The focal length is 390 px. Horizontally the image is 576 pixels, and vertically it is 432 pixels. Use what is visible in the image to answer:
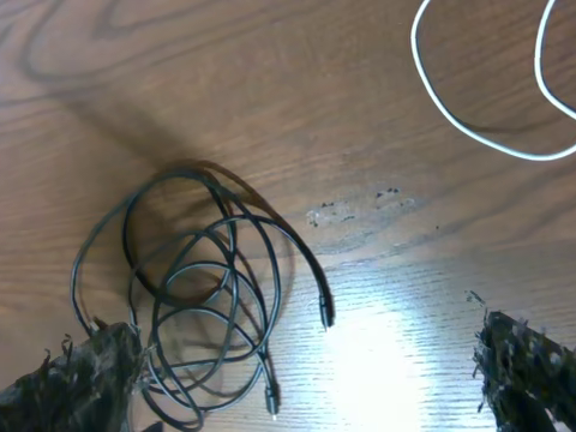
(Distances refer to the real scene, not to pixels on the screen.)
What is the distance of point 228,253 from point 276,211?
0.057m

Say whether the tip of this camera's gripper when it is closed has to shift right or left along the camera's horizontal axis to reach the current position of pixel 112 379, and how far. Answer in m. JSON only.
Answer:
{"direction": "left", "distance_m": 0.039}

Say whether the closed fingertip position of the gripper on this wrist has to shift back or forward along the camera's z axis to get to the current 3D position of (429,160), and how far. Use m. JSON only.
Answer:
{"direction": "forward", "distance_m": 0.168}

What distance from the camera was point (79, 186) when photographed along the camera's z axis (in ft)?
1.273

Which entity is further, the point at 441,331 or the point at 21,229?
the point at 21,229

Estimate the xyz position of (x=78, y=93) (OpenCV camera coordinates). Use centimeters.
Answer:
(-19.5, -11.5, 36.6)

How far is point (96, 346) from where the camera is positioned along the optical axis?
0.271 ft

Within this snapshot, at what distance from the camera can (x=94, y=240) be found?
39.5 centimetres

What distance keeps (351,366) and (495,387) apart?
25.2 cm

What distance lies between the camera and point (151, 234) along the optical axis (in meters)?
0.366

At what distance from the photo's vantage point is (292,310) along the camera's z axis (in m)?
0.326

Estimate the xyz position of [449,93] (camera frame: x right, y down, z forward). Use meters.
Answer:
(0.106, -0.080, 0.250)

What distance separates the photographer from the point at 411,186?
10.67 inches

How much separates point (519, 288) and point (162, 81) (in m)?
0.316

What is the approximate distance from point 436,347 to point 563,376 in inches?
9.52

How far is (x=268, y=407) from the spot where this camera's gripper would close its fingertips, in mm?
290

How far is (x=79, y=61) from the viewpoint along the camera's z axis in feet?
1.174

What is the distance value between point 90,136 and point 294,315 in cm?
25.3

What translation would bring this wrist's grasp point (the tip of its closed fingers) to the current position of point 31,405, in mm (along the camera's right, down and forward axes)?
(-43, -4, -32)

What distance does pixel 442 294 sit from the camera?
277 mm

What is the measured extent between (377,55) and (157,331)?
12.51 inches

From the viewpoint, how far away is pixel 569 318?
0.249 meters

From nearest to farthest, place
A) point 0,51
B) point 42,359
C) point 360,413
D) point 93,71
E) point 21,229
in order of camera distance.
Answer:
1. point 360,413
2. point 93,71
3. point 0,51
4. point 21,229
5. point 42,359

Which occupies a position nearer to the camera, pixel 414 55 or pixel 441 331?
pixel 414 55

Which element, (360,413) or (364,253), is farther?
(360,413)

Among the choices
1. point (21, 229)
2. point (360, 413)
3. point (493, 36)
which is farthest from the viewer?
point (21, 229)

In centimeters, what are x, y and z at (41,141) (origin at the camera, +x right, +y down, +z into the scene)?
(-24.8, -7.6, 39.6)
